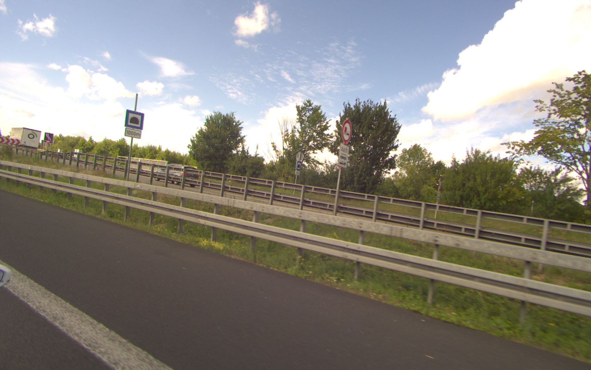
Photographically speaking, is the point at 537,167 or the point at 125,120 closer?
the point at 125,120

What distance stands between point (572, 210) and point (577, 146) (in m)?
3.89

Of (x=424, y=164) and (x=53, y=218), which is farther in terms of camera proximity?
(x=424, y=164)

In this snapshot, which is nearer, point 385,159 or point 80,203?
point 80,203

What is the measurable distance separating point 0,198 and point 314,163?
2284 centimetres

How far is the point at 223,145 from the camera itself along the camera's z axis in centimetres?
3627

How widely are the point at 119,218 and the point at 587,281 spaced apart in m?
13.3

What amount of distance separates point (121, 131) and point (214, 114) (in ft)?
74.0

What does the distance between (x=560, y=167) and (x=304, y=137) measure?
64.4ft

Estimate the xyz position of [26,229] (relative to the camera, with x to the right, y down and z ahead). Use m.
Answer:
(-5.74, 0.75, 6.46)

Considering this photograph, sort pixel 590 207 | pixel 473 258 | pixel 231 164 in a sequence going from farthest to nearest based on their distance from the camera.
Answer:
1. pixel 231 164
2. pixel 590 207
3. pixel 473 258

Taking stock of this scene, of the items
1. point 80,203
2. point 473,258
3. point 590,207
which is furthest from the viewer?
point 590,207

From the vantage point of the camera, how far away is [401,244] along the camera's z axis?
8208mm

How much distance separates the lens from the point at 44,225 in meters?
7.14

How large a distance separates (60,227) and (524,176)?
82.3 feet

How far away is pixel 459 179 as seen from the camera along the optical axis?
22.0m

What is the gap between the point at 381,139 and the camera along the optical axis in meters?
25.9

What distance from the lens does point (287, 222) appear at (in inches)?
398

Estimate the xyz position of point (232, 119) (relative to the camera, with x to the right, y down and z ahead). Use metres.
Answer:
(-8.18, -8.93, 38.43)

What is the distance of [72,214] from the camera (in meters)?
9.33

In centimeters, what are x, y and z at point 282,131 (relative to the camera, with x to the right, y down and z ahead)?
(-155, -626, 3219)

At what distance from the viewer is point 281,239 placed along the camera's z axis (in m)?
6.42

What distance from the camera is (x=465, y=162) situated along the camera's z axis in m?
23.0
